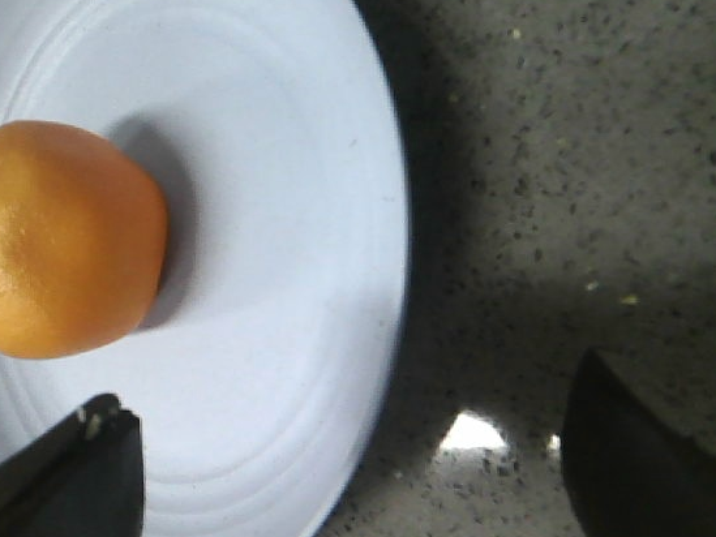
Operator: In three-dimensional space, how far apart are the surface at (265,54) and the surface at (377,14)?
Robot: 3.7 centimetres
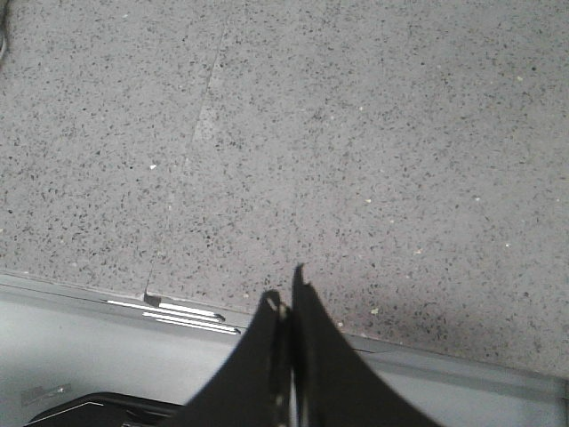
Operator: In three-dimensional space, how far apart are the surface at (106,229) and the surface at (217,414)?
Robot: 24.6 centimetres
